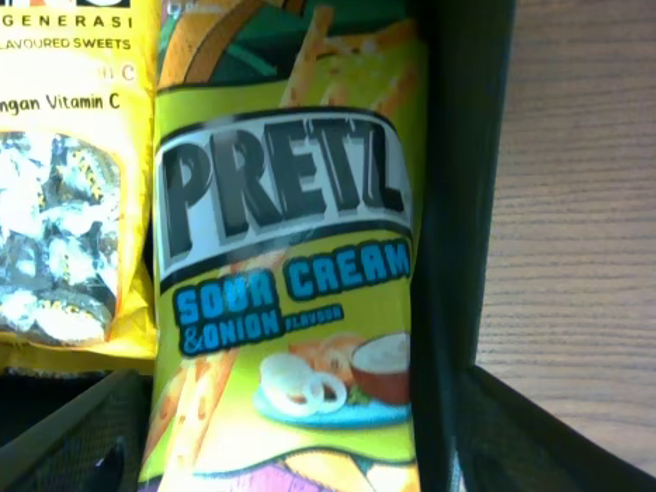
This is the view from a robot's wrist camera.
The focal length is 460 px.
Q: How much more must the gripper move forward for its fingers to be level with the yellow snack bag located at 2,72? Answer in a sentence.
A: Along where the gripper points, the separation between its tips and the yellow snack bag located at 2,72 is 6.9 centimeters.
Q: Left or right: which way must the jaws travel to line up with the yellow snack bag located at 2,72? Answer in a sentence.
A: The yellow snack bag located at 2,72 lies to the gripper's left.
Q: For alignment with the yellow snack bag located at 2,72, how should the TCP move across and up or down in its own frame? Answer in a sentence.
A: The alignment correction needed for the yellow snack bag located at 2,72 in the tool frame is 8.6 centimeters left and 6.0 centimeters up.
